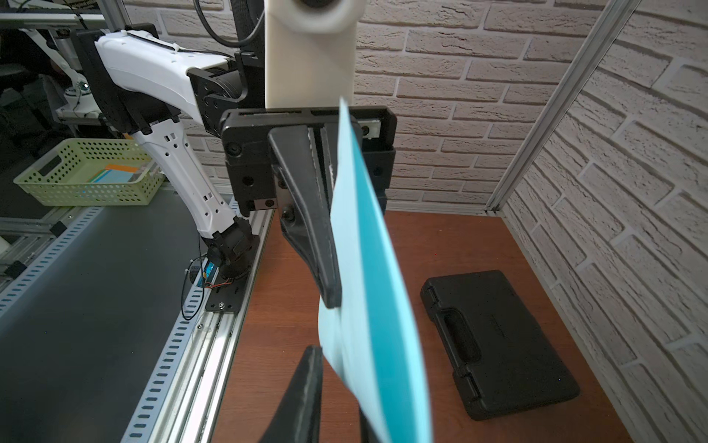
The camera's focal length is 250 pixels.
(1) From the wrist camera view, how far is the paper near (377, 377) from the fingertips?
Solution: Approximately 4 cm
